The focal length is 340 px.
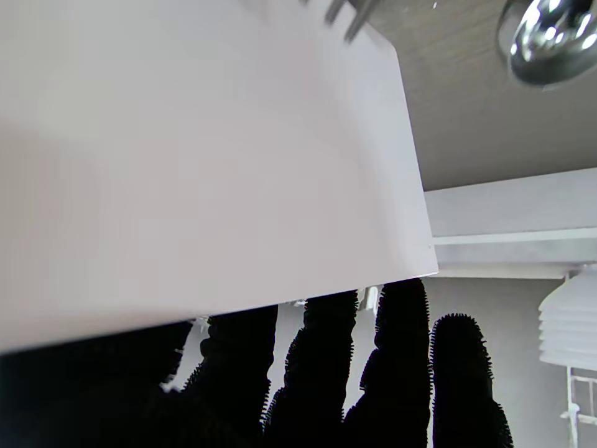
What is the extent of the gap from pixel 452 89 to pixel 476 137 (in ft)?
0.238

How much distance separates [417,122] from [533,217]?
0.164m

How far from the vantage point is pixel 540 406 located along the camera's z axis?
274mm

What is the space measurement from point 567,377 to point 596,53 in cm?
28.1

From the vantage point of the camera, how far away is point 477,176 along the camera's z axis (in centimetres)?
34.7

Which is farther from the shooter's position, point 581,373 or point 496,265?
point 496,265

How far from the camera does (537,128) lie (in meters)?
0.252

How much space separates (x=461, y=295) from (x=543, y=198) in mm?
117

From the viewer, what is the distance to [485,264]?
0.334 meters

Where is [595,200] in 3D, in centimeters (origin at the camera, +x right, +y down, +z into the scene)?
(25.6, -2.0, 29.8)

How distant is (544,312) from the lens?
0.292 m

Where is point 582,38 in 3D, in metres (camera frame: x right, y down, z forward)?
(0.070, -0.046, 0.086)

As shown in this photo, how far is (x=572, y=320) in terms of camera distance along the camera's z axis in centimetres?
27.8

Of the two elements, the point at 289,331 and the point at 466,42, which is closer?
the point at 466,42

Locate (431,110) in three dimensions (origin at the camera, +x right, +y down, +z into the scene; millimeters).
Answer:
(92, -78, 240)

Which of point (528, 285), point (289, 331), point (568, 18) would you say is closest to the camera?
point (568, 18)

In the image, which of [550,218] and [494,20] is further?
[550,218]

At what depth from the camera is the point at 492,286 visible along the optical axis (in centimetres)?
32.4

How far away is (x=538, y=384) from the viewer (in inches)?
10.97

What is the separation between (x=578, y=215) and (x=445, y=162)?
0.398 ft

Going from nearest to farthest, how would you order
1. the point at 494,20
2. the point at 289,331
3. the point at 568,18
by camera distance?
1. the point at 568,18
2. the point at 494,20
3. the point at 289,331

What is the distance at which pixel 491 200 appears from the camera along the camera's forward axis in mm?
353
